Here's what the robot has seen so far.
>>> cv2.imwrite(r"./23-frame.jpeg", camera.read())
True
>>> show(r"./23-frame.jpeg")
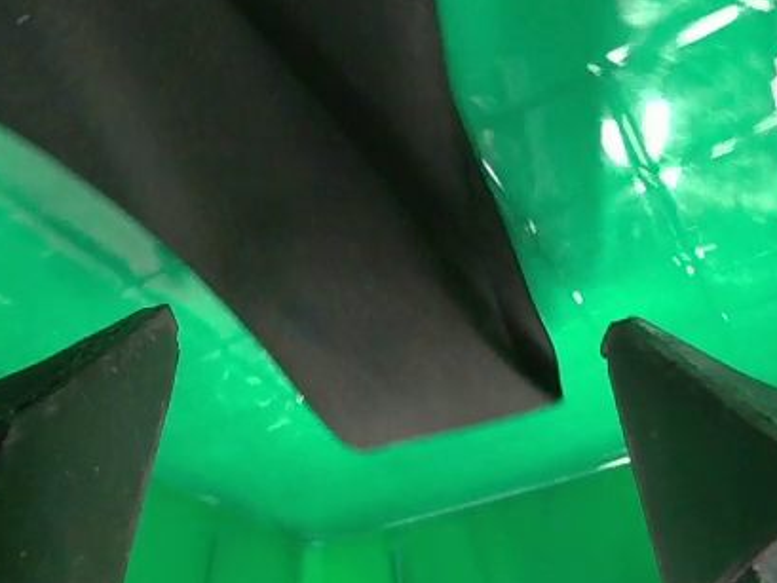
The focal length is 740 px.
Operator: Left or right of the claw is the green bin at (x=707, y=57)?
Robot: right
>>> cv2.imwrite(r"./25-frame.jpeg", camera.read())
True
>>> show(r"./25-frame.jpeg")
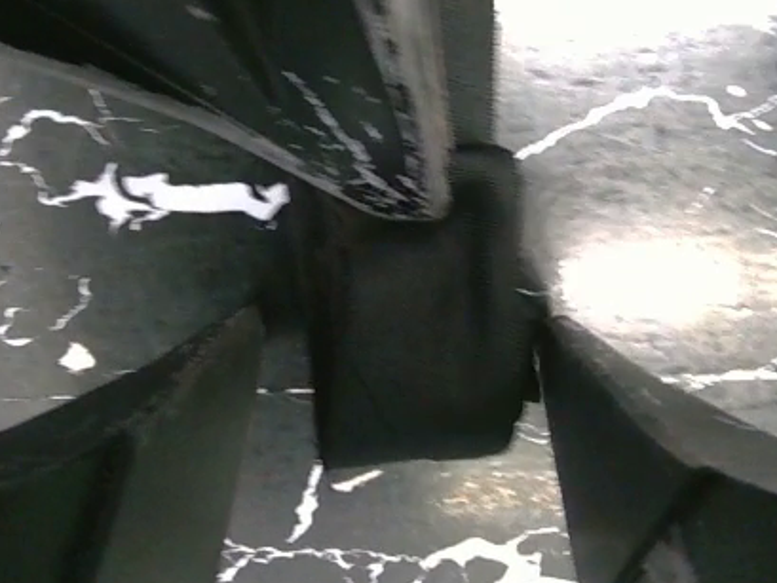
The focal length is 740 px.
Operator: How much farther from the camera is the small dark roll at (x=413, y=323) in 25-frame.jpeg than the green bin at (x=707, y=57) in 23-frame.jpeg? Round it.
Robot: 2 centimeters
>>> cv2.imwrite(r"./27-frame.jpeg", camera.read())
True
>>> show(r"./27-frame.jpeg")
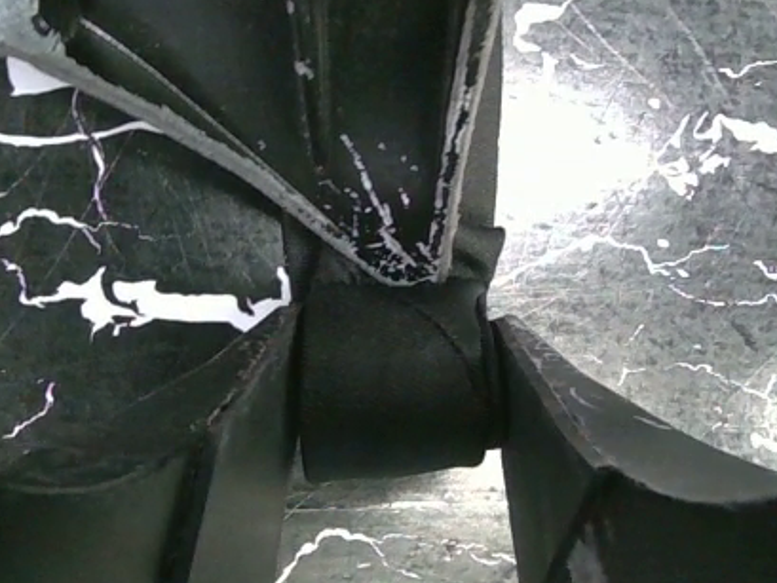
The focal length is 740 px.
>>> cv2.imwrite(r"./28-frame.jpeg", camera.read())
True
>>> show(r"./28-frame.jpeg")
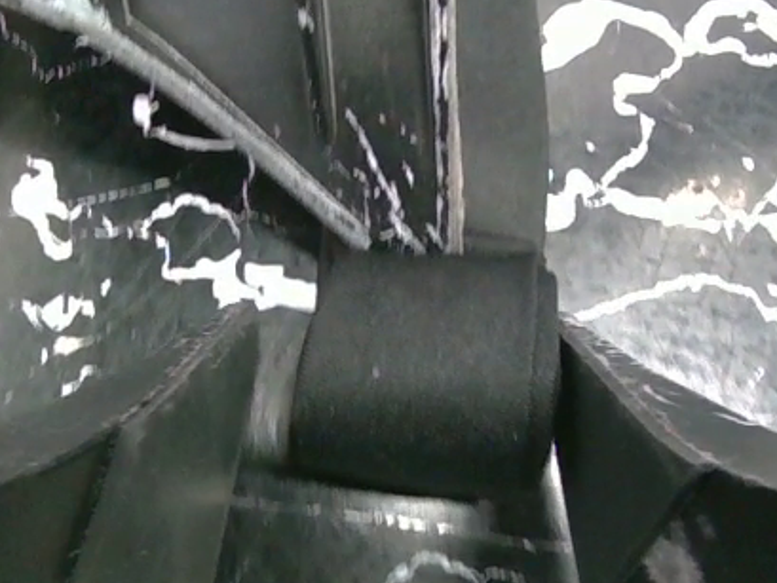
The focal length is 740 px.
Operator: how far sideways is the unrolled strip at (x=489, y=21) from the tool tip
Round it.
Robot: right: 2 centimeters
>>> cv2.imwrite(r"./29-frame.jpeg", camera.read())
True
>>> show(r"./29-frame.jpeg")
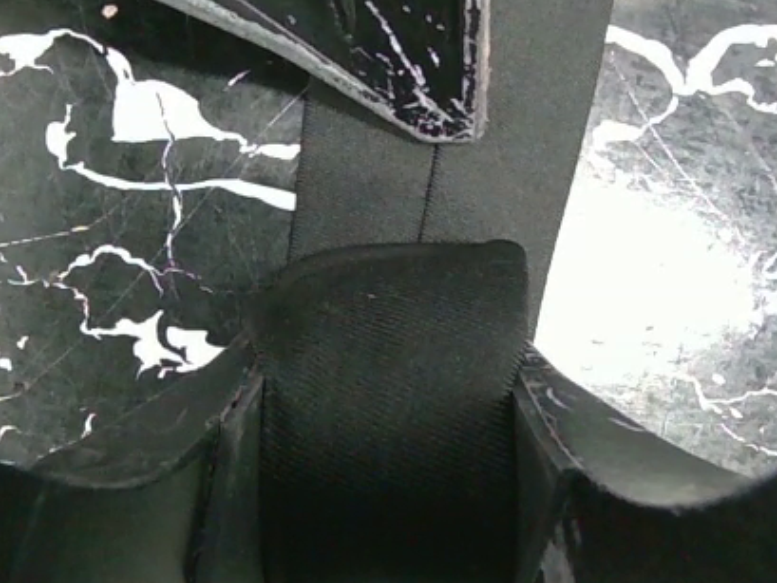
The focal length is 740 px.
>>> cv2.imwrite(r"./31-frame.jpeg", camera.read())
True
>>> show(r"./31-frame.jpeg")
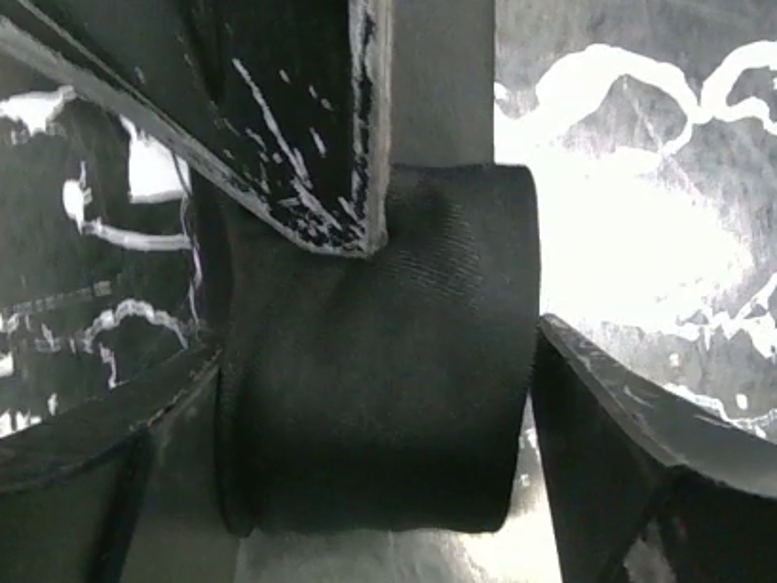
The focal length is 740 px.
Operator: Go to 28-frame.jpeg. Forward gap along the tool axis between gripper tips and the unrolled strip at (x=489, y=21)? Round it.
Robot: 7 centimeters
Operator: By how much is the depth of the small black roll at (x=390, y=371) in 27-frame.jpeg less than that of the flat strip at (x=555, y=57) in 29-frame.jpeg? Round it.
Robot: 3 centimeters
